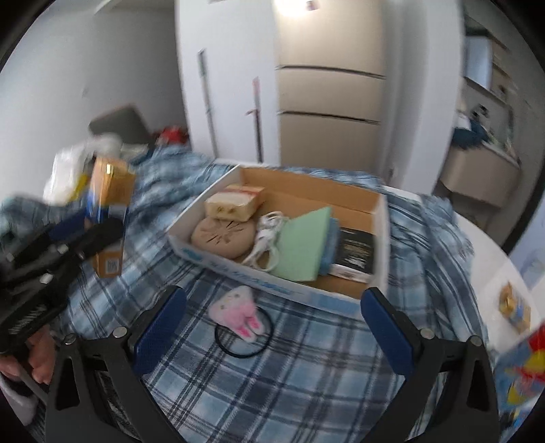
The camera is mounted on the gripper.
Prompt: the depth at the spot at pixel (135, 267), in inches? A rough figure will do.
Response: Close to 9 inches.

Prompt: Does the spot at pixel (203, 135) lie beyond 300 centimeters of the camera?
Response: No

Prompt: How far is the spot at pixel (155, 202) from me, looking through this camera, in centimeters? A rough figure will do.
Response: It's roughly 31 centimeters from the lens.

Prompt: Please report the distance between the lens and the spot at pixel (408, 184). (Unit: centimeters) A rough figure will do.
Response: Maybe 110 centimeters.

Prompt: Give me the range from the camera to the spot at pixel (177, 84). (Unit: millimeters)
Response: The depth is 2561 millimeters.

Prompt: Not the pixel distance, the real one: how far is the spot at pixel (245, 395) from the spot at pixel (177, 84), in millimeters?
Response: About 3764 millimeters apart.

